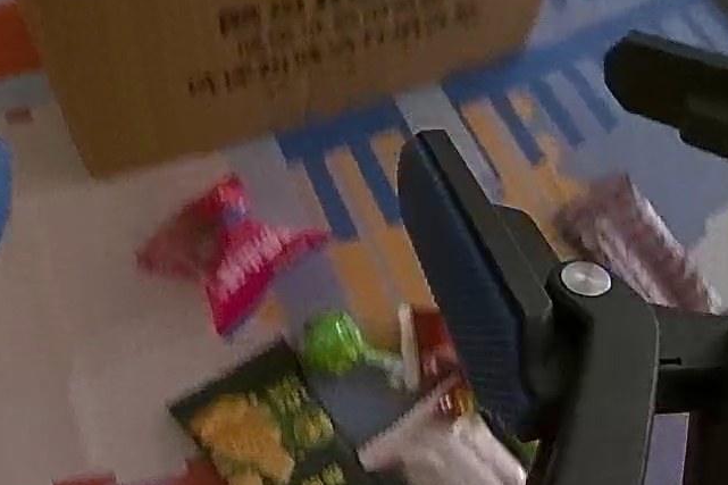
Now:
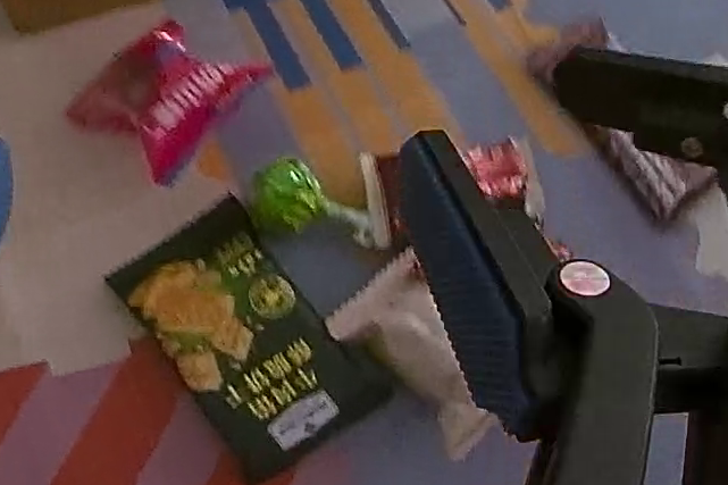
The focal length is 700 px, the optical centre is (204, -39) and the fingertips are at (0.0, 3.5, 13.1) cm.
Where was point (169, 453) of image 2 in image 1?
out of view
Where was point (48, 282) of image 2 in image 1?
[116, 405]
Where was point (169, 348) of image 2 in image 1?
[222, 469]
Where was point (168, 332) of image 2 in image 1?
[222, 456]
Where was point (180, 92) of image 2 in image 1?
[243, 256]
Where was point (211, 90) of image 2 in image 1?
[271, 256]
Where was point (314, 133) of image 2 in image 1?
[359, 286]
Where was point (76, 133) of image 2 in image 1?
[145, 275]
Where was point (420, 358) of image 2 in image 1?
out of view
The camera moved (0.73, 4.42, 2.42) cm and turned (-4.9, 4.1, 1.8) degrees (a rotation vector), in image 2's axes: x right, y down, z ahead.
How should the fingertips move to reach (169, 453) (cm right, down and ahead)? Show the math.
In image 1: out of view, so can't triangulate
Depth ~ 17.6 cm
Right of the camera ~ -1.1 cm
Down from the camera ~ 15.1 cm
Offset = (right, down, depth) - fingertips = (-1.1, 15.1, 17.6) - (0.0, 3.5, 13.1) = (-1.1, 11.6, 4.5) cm
Between the fingers? no
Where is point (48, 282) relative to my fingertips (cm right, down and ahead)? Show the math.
In image 1: (116, 405)
Lens distortion: too large to triangulate
Depth ~ 21.8 cm
Right of the camera ~ -5.4 cm
Down from the camera ~ 11.0 cm
Offset = (right, down, depth) - fingertips = (-5.4, 11.0, 21.8) - (0.0, 3.5, 13.1) = (-5.4, 7.5, 8.7) cm
Between the fingers? no
